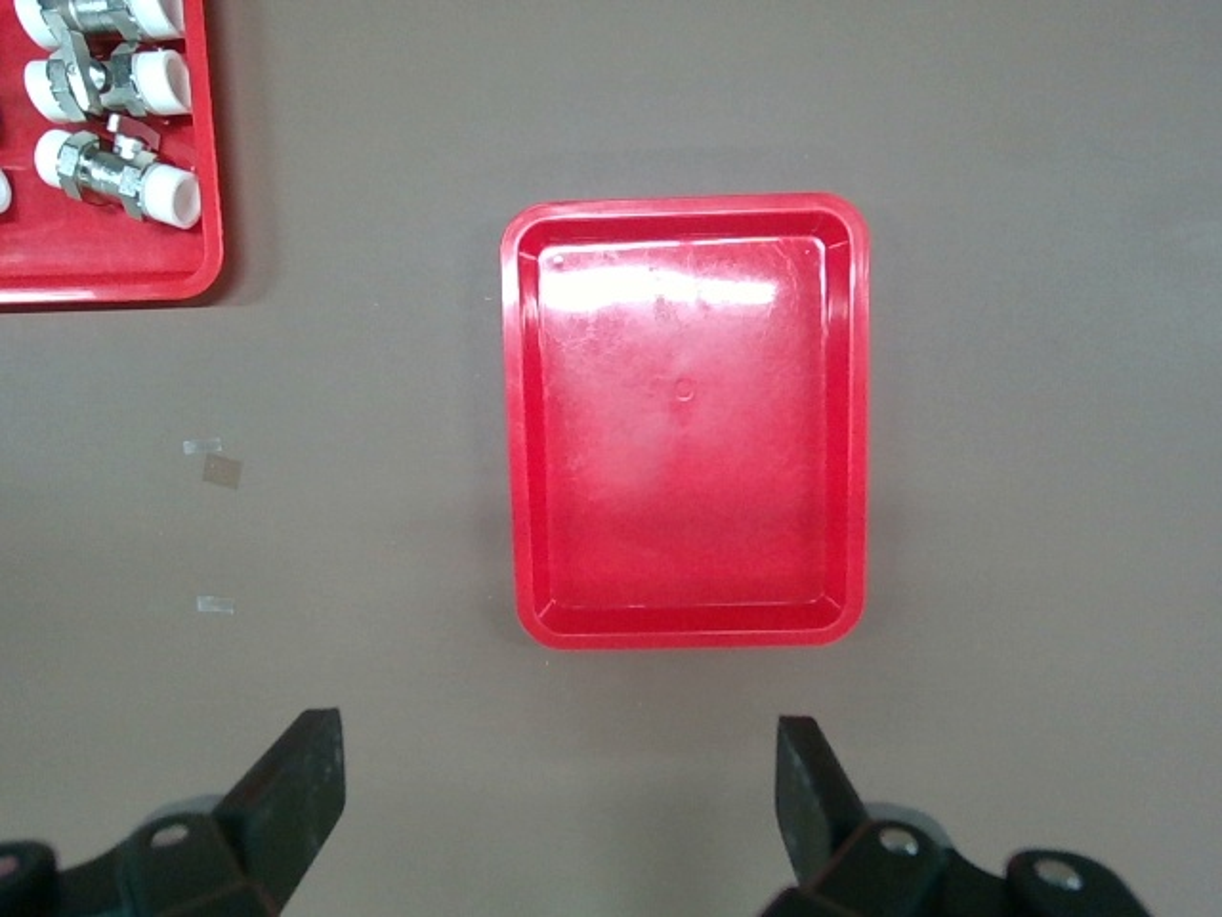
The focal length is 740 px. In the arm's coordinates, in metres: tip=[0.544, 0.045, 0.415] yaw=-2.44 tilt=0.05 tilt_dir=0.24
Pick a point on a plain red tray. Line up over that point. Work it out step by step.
Plain red tray: at (690, 333)
Going straight down, the gripper lands at: (622, 488)
Error right in the image ≈ 0.053 m
Error up in the image ≈ 0.119 m
Image right, in the arm's axes = (cos(yaw), sin(yaw)) = (cos(-2.44), sin(-2.44)) = (-0.764, -0.645)
Image up, in the arm's axes = (-sin(yaw), cos(yaw)) = (0.645, -0.764)
Move = error right × image right + error up × image up = 0.053 × (-0.764, -0.645) + 0.119 × (0.645, -0.764) = (0.036, -0.125) m
Target = tip + move = (0.544, 0.045) + (0.036, -0.125) = (0.580, -0.080) m
Length of the move = √(0.036² + (-0.125)²) = 0.130 m
Lined up to begin with (within 0.02 m)? 0.130 ≥ 0.02, so no
